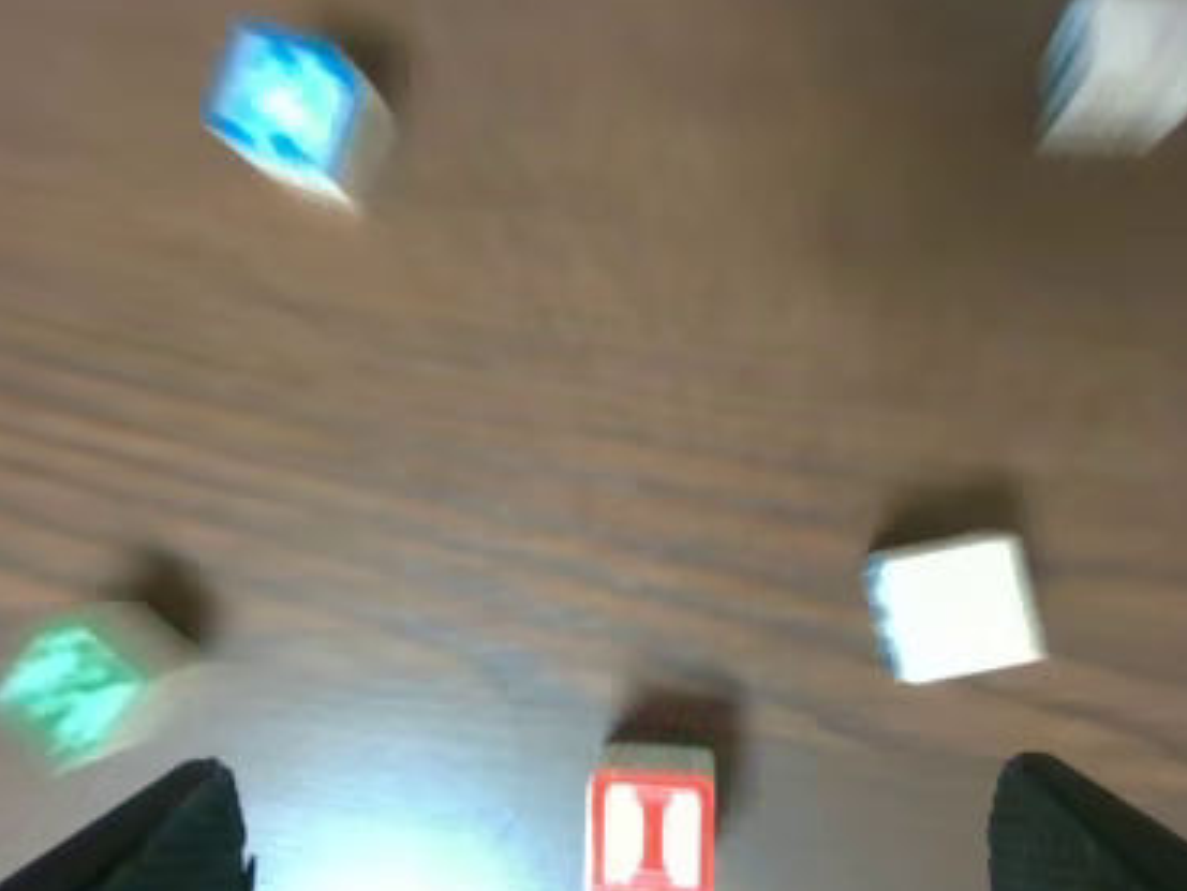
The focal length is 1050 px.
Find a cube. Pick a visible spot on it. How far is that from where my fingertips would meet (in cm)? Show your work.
Where the fingertips would meet: pixel (599, 838), depth ≈ 9.5 cm
Cube: pixel (294, 107), depth ≈ 26.5 cm
Ahead = object depth − fingertip depth = 26.5 − 9.5 = 17.0 cm
Right of the fingertips ≈ -7.8 cm
Down from the fingertips ≈ -12.3 cm
Distance = √(ahead² + right² + down²) = √(17.0² + (-7.8)² + (-12.3)²) = 22.4 cm
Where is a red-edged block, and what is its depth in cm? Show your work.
Position in the image: (651, 783)
Edges: (591, 824), (713, 829)
Size in pixels = √((713 − 591)² + (829 − 824)²) = 122 px
True size ≈ 2.9 cm
Distance = focal length × true size / size in pixels = 1050 × 2.9 / 122 = 25.0 cm
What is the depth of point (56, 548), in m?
0.30
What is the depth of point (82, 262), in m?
0.30
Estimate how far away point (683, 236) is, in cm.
28.6
